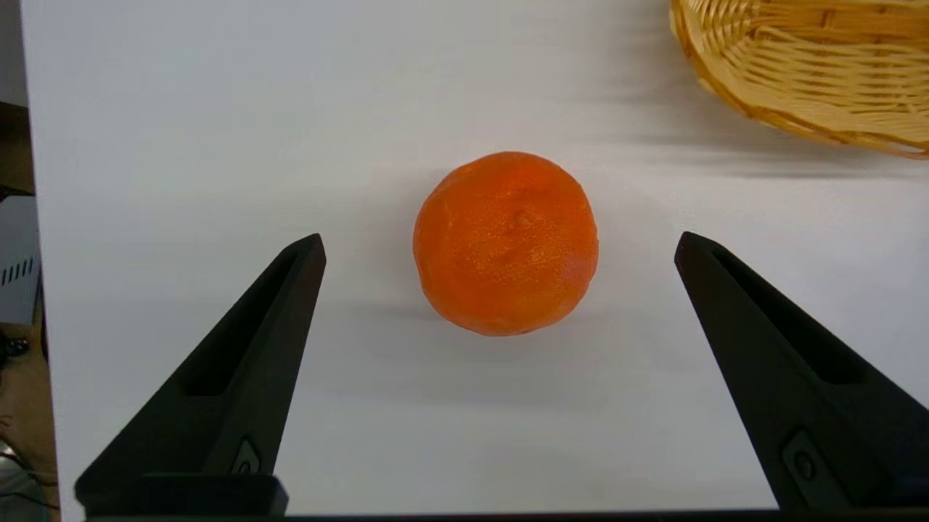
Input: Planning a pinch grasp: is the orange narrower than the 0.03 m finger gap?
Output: no
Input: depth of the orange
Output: about 0.164 m
